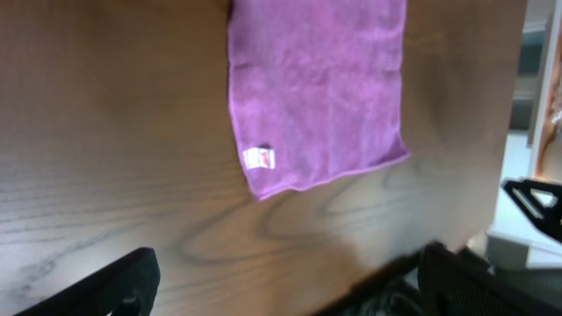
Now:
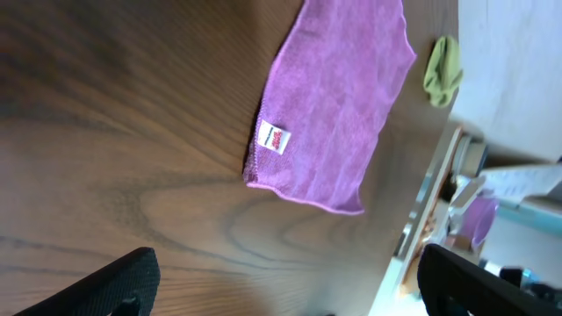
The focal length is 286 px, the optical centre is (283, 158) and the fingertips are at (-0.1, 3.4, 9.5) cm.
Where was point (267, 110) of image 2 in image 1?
[244, 141]
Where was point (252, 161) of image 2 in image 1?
[249, 187]
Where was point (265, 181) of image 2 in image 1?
[275, 188]
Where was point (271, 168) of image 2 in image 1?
[274, 178]
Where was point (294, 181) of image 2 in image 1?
[309, 170]
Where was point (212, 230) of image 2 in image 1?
[250, 239]
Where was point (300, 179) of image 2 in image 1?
[316, 165]
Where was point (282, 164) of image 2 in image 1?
[281, 172]
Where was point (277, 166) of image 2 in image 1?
[277, 175]
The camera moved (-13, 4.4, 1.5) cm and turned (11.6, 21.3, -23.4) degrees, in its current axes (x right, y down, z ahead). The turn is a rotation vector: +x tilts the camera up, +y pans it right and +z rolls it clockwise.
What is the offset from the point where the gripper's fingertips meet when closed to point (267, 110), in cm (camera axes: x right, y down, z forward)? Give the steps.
In image 1: (244, 141)
Lens distortion: small
With the camera's turn undone = (244, 141) rotated by (-11.6, -21.3, 23.4) degrees = (126, 160)
Parallax in x = 126 − 267 = -141 px
Pixels from centre = 126 − 283 = -157 px
Depth = (focal length × move right − pixels from centre × move ahead) ÷ parallax = (286 × (-13) − (-157) × 1.5) ÷ (-141) = (-3718 − (-235.5)) ÷ (-141) = -3482.5 ÷ (-141) = 24.7 cm
Right of the camera = (x − centre x) × depth ÷ focal length = (267 − 283) × 24.7 ÷ 286 = -1.4 cm
Down from the camera = (y − centre y) × depth ÷ focal length = (110 − 158) × 24.7 ÷ 286 = -4.1 cm
From the fingertips = (right, down, depth) − fingertips = (-1.4, -4.1, 24.7) − (-0.1, 3.4, 9.5) = (-1.3, -7.5, 15.2) cm
Is that point where the fingertips would close? no
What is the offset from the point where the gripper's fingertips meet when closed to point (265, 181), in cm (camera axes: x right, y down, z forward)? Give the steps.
In image 1: (275, 188)
Lens distortion: small
With the camera's turn undone = (275, 188) rotated by (-11.6, -21.3, 23.4) degrees = (136, 223)
Parallax in x = 136 − 265 = -129 px
Pixels from centre = 136 − 283 = -147 px
Depth = (focal length × move right − pixels from centre × move ahead) ÷ parallax = (286 × (-13) − (-147) × 1.5) ÷ (-129) = (-3718 − (-220.5)) ÷ (-129) = -3497.5 ÷ (-129) = 27.1 cm
Right of the camera = (x − centre x) × depth ÷ focal length = (265 − 283) × 27.1 ÷ 286 = -1.7 cm
Down from the camera = (y − centre y) × depth ÷ focal length = (181 − 158) × 27.1 ÷ 286 = 2.2 cm
From the fingertips = (right, down, depth) − fingertips = (-1.7, 2.2, 27.1) − (-0.1, 3.4, 9.5) = (-1.6, -1.2, 17.6) cm
Is that point where the fingertips would close? no
